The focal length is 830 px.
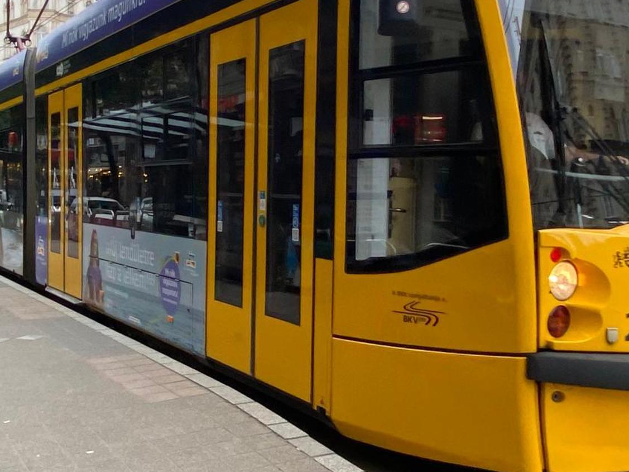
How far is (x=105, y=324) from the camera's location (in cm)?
968

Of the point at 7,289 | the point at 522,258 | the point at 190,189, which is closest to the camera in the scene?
the point at 522,258

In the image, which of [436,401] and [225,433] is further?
[225,433]

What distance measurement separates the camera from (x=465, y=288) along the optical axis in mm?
3876

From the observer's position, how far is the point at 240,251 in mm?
5570

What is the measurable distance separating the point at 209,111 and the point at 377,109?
2035mm

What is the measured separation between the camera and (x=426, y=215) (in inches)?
160

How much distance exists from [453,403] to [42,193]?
8164 millimetres

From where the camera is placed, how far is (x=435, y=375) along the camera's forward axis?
4015 millimetres

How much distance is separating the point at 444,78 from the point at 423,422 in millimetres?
1674

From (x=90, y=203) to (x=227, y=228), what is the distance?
3.60 m

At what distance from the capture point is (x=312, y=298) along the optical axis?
4731mm

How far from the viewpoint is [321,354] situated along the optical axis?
4.66m

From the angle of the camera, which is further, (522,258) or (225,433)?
(225,433)

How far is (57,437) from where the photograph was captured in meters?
4.82

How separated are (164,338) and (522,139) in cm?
418

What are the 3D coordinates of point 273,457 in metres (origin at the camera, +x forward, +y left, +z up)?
(4.38, 0.22, -1.17)

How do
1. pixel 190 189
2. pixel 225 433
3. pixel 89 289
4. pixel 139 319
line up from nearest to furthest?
pixel 225 433, pixel 190 189, pixel 139 319, pixel 89 289

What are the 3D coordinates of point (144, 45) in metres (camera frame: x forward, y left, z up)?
(7.24, 1.47, 1.65)

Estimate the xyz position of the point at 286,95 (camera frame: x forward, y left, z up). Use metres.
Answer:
(5.03, 0.17, 0.85)

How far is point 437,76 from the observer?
13.2ft

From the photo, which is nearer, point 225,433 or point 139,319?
point 225,433

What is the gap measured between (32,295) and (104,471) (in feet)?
22.7
